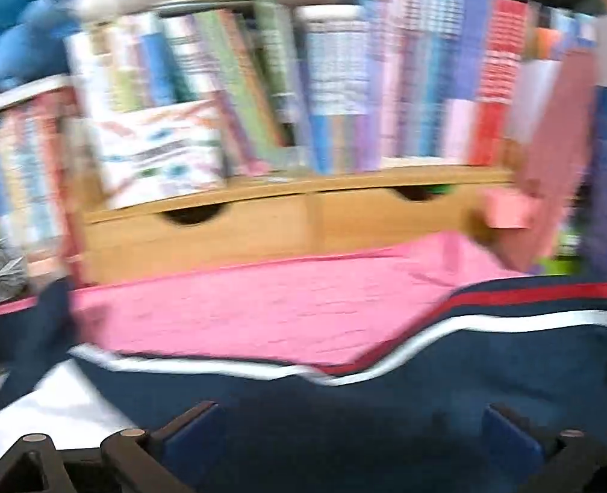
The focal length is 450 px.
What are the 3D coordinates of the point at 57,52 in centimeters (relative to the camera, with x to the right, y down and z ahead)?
(-28.3, -22.7, 42.8)

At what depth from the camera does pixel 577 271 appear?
1.128ft

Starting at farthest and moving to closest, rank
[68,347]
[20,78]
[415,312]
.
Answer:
[20,78] → [415,312] → [68,347]

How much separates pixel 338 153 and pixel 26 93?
343mm

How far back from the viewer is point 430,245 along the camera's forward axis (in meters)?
0.44

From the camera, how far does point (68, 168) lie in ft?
1.39

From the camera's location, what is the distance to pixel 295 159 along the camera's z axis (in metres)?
0.48

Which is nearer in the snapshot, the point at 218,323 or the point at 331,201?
the point at 218,323

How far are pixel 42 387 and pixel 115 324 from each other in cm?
12.5

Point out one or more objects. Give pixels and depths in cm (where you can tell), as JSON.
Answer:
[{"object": "pink cover", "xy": [273, 303], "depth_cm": 39.3}, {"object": "navy garment", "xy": [406, 405]}]

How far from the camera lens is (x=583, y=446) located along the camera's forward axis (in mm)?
73

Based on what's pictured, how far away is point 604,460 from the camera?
65 millimetres

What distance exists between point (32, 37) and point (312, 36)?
1.013 feet

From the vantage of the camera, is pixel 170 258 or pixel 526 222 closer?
pixel 526 222

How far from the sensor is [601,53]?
0.27 metres

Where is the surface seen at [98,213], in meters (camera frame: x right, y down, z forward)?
(-0.210, -0.038, 0.431)

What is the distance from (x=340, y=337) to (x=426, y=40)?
13.14 inches

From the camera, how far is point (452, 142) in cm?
48.7
